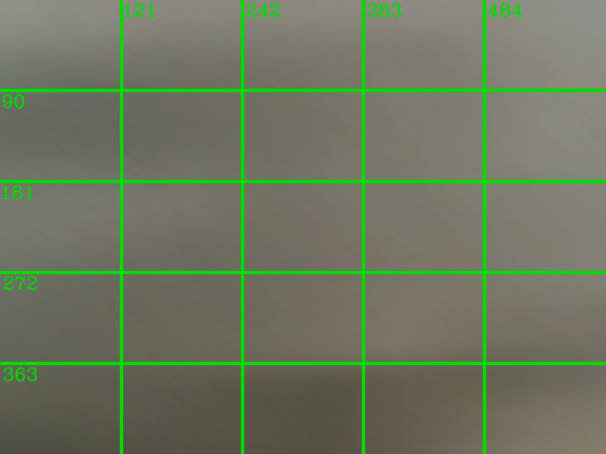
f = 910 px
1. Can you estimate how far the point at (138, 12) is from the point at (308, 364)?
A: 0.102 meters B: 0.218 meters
A: 0.102 meters
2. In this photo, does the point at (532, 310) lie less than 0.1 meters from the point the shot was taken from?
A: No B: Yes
A: No
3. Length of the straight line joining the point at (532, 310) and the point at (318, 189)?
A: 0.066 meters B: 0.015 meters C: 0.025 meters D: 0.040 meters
A: 0.066 meters
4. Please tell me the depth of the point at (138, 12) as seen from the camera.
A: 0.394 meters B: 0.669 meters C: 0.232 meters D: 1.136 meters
C: 0.232 meters
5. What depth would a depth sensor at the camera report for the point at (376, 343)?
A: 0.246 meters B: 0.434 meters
A: 0.246 meters
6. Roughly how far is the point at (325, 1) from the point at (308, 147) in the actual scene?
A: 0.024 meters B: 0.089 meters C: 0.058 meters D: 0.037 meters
D: 0.037 meters
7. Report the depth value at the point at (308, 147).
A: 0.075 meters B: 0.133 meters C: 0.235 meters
C: 0.235 meters
